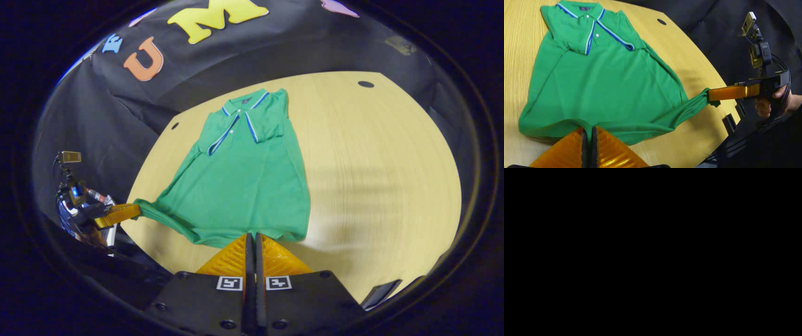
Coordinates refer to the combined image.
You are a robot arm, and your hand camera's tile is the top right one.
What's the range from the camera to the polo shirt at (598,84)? Somewhere near 26.5 cm.
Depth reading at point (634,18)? The camera is 54.2 cm from point (634,18).
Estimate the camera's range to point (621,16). Roughly 46.6 cm from the viewpoint.
